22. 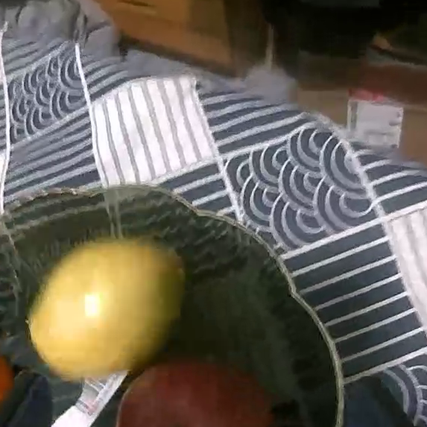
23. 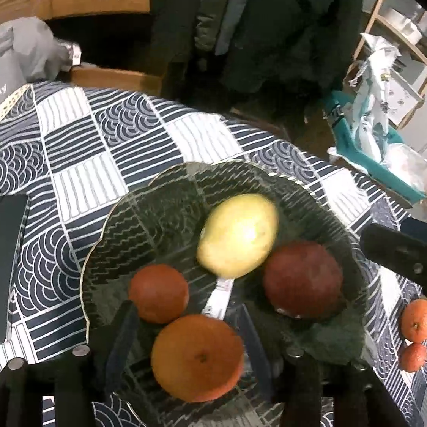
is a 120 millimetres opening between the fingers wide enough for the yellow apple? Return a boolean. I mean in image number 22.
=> true
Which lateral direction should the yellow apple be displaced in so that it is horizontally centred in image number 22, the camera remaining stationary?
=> right
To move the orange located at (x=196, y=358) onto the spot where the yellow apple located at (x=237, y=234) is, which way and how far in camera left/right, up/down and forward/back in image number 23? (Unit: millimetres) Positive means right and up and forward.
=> +31, +79, +36
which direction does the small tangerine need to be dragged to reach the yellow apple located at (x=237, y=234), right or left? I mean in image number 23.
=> right
